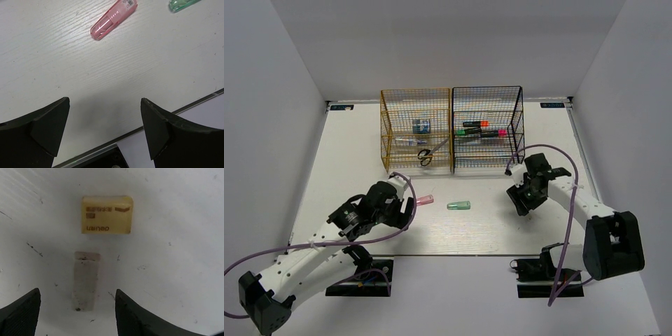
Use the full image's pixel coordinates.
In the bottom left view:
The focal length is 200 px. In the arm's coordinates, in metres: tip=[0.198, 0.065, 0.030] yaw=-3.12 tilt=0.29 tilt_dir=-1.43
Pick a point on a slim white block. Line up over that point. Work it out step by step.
Slim white block: at (87, 280)
Going straight down, the gripper lands at: (78, 280)
Error right in the image ≈ 0.007 m
Error up in the image ≈ 0.001 m
Image right, in the arm's axes = (cos(yaw), sin(yaw)) = (cos(-3.12), sin(-3.12)) = (-1.000, -0.022)
Image up, in the arm's axes = (-sin(yaw), cos(yaw)) = (0.022, -1.000)
Move = error right · image right + error up · image up = 0.007 · (-1.000, -0.022) + 0.001 · (0.022, -1.000) = (-0.007, -0.001) m
New position = tip + move = (0.198, 0.065) + (-0.007, -0.001) = (0.191, 0.064) m
Distance to move = √((-0.007)² + (-0.001)²) = 0.007 m
Lined up already (within 0.02 m)? 0.007 < 0.02, so yes
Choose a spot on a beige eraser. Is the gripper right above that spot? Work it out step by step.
Beige eraser: at (107, 215)
Going straight down, the gripper lands at: (78, 280)
Error right in the image ≈ 0.019 m
Error up in the image ≈ 0.056 m
Image right, in the arm's axes = (cos(yaw), sin(yaw)) = (cos(-3.12), sin(-3.12)) = (-1.000, -0.022)
Image up, in the arm's axes = (-sin(yaw), cos(yaw)) = (0.022, -1.000)
Move = error right · image right + error up · image up = 0.019 · (-1.000, -0.022) + 0.056 · (0.022, -1.000) = (-0.018, -0.056) m
New position = tip + move = (0.198, 0.065) + (-0.018, -0.056) = (0.180, 0.009) m
Distance to move = √((-0.018)² + (-0.056)²) = 0.059 m
Lined up (within 0.02 m)? 0.059 ≥ 0.02, so no
